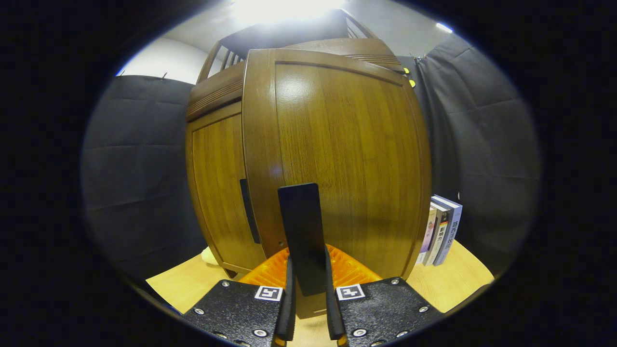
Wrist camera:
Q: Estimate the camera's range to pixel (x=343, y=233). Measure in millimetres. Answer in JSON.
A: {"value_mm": 169}
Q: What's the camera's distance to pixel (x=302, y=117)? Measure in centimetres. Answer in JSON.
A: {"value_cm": 14.9}
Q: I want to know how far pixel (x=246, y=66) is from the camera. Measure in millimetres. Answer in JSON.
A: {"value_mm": 120}
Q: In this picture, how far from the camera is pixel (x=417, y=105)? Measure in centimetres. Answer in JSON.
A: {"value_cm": 18.4}
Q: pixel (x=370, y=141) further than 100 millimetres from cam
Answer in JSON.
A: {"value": true}
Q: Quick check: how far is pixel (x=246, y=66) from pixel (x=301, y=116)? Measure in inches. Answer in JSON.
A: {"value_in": 3.9}
